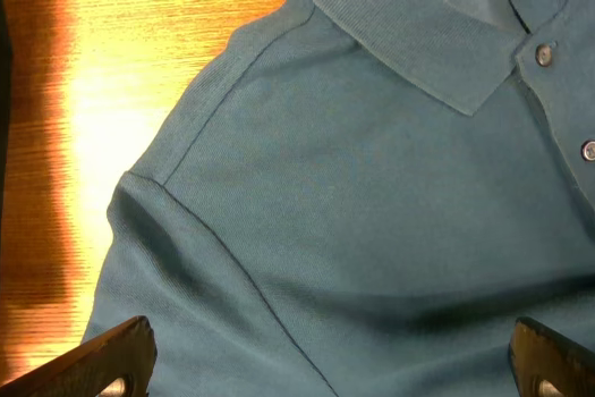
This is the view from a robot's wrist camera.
how far from the shirt @ column 373, row 202 are the gripper tips right now
Give it in inches. Roughly is fine. Tell me briefly.
The gap is 5 inches.

The collar @ column 443, row 49 is how far from the camera in inches? Roughly is fine. Tell me briefly.
7 inches.

For alignment with the button @ column 592, row 148, how should the TCP move across and up or down in its own frame in inches? Roughly is fine. Reply in plain English.
5 inches to the right and 1 inch up, then it's aligned.

